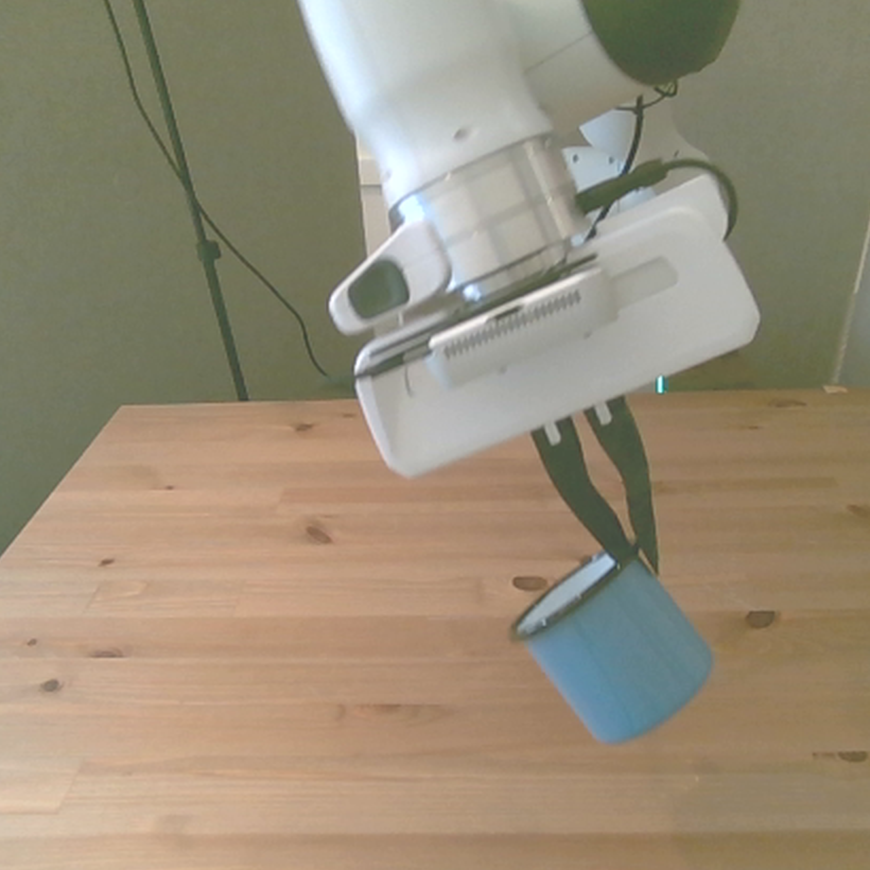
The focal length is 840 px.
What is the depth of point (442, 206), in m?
0.368
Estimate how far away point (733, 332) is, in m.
0.390
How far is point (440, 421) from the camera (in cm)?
42.4
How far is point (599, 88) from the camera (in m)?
0.417
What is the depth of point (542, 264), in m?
0.387
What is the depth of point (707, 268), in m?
0.383
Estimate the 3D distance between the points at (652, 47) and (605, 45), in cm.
2.2
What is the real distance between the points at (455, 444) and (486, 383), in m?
0.036
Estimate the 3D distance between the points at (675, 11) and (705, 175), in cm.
7.4
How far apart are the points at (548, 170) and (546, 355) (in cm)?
8.5
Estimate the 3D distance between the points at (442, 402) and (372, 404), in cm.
3.5
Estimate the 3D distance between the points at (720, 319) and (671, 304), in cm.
2.3
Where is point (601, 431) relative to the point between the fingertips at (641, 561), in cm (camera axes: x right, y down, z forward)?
-2.6, -6.9, -3.0
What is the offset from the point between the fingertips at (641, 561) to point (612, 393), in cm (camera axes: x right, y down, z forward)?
-2.1, -8.7, -3.6
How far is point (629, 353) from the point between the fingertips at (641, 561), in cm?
11.8
